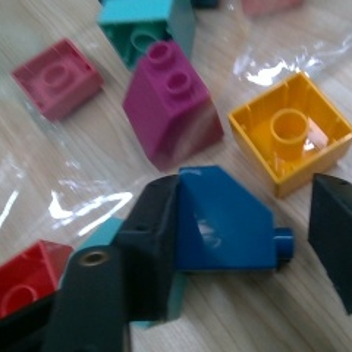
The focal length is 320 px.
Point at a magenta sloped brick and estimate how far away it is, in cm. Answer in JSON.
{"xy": [174, 112], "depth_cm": 10.8}
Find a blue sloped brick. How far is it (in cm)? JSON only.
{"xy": [223, 220], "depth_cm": 8.6}
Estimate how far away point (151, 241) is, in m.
0.07
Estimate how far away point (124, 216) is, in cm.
13.2
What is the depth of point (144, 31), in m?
0.13
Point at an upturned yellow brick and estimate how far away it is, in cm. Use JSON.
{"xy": [292, 132], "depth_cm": 11.7}
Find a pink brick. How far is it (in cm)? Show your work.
Pixel: (58, 76)
Edge pixels: (30, 101), (87, 58)
Size in pixels = √((87 - 30)² + (101 - 58)²) = 71 px
Physical size ≈ 3.2 cm
Depth = focal length · physical size / size in pixels = 320 · 3.2 / 71 = 14.4 cm
